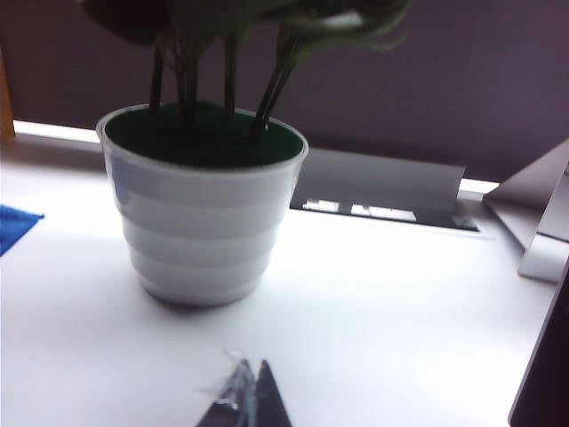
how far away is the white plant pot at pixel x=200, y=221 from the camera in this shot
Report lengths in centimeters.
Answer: 28.6 centimetres.
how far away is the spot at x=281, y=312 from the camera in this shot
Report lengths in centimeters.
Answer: 35.0 centimetres.
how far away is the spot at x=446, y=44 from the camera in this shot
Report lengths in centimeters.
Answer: 54.3 centimetres.
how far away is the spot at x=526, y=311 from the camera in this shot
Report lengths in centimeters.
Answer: 39.8 centimetres.
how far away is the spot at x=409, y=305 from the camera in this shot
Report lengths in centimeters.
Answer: 38.2 centimetres.
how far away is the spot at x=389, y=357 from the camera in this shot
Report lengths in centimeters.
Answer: 32.2 centimetres.
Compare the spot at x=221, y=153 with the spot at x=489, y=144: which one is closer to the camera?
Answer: The spot at x=221, y=153.
